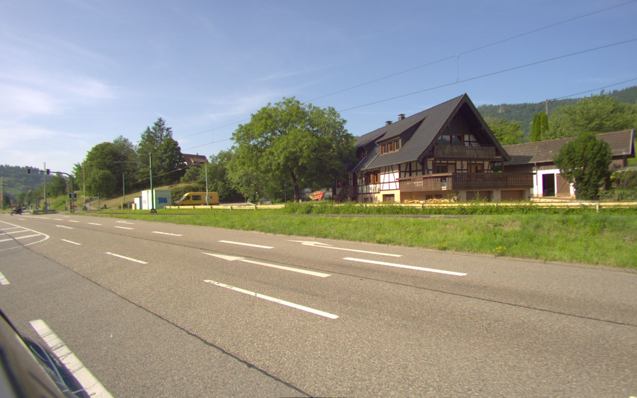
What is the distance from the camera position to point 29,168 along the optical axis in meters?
44.4

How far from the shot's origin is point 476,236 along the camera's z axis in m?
8.80

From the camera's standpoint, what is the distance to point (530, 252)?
25.1 ft

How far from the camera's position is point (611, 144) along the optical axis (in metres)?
23.9

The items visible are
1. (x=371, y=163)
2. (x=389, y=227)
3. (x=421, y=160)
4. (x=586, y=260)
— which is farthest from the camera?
(x=371, y=163)

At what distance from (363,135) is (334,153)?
37.8 ft

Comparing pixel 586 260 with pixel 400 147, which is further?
pixel 400 147

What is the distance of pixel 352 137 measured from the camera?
38.8 meters

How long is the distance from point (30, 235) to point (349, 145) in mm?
27923

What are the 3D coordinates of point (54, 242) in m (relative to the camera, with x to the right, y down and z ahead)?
(-8.20, 1.38, 10.46)

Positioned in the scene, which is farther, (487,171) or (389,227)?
(487,171)

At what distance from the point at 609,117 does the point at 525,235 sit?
166ft

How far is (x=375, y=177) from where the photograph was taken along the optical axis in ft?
113

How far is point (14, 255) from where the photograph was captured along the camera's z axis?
800cm

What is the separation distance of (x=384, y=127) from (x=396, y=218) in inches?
1183

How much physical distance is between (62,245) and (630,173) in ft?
108

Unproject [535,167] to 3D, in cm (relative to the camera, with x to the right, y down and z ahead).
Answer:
(2066, -274, 3079)

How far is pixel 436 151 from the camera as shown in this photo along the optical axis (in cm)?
2734

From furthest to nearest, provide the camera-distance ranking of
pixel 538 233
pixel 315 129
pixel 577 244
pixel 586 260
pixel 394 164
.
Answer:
1. pixel 315 129
2. pixel 394 164
3. pixel 538 233
4. pixel 577 244
5. pixel 586 260

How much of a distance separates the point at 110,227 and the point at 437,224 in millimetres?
15602

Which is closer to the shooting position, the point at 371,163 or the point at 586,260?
the point at 586,260

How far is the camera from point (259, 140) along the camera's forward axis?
128ft

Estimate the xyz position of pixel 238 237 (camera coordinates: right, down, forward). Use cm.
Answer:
(-255, 131, 1116)
